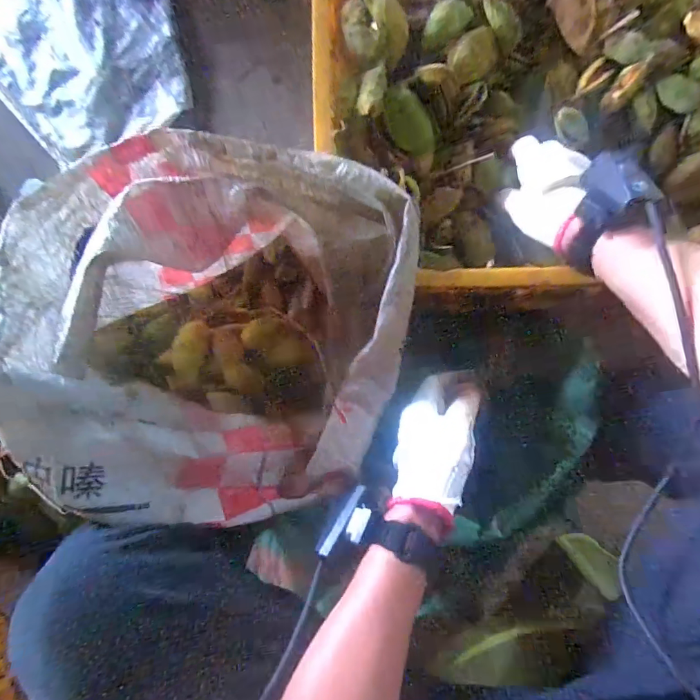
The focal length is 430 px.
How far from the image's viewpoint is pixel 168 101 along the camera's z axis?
0.867 meters

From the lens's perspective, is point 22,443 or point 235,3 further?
point 235,3

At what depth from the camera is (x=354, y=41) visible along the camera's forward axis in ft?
1.624

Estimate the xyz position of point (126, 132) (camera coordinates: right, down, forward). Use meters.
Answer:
(-0.453, -0.436, 0.853)

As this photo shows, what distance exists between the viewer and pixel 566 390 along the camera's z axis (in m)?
0.511

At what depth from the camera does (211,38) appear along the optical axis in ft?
2.916

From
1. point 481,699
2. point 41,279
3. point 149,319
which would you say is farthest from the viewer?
point 149,319

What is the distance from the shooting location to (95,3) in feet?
3.067

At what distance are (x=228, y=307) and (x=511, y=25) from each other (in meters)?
0.500

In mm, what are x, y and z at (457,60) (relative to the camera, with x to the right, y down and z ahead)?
(118, -325, 506)

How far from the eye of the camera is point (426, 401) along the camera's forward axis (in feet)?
1.300

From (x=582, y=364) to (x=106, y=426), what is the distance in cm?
49.6

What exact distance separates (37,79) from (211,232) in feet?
2.918

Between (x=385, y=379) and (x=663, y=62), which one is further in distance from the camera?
(x=663, y=62)

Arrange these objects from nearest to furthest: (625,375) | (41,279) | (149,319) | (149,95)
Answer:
(41,279)
(625,375)
(149,319)
(149,95)

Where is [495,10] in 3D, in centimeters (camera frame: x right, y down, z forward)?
(15.7, -36.9, 49.6)

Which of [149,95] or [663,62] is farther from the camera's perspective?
[149,95]

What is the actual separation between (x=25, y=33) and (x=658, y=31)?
3.872 ft

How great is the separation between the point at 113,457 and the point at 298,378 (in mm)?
236

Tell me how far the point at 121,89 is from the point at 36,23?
0.277 meters

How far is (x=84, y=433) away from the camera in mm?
325

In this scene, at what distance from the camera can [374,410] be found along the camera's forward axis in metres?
0.386

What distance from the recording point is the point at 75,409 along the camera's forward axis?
0.327m
